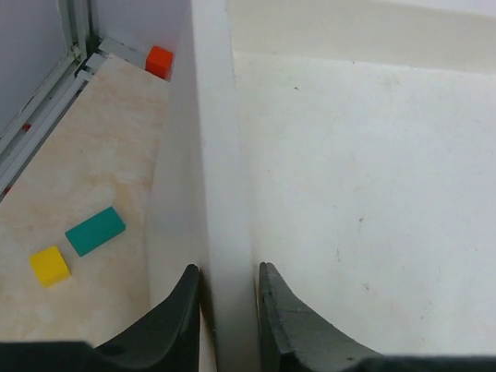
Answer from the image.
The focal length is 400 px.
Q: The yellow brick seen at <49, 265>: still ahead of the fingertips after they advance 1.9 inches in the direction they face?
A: Yes.
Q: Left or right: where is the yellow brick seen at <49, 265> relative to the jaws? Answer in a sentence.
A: From the hand's current position, the yellow brick seen at <49, 265> is to the left.
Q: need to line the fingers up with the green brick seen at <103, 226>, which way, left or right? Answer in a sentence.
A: The side of the gripper that the green brick seen at <103, 226> is on is the left.
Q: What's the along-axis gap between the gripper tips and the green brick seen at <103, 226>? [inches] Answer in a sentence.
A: Looking down the gripper's axis, the fingertips are behind the green brick seen at <103, 226> by 6.3 inches.
